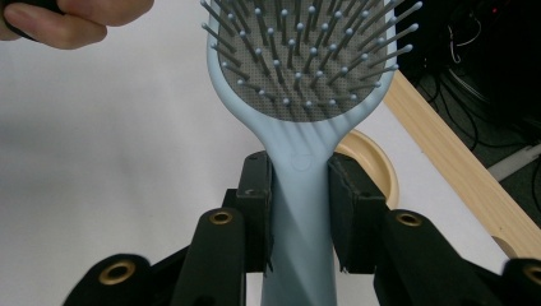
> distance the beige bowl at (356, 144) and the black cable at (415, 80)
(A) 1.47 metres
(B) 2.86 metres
A
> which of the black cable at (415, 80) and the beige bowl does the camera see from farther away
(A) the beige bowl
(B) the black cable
B
